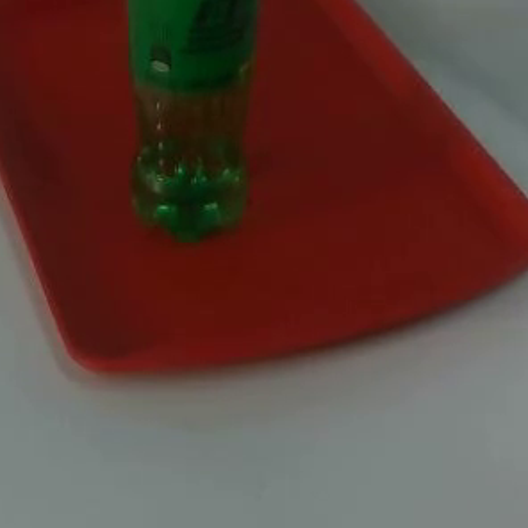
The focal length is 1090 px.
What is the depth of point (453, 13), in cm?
71.8
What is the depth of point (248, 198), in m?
0.604
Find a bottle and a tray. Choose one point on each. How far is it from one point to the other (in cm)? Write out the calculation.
Bottle: pixel (189, 102), depth ≈ 51.8 cm
Tray: pixel (386, 225), depth ≈ 58.4 cm
Difference in the image plane ≈ 11.9 cm
Depth difference = 58.4 − 51.8 = 6.6 cm
Total distance = √(difference in the image plane² + depth difference²) = √(11.9² + 6.6²) = 13.6 cm
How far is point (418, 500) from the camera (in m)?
0.477
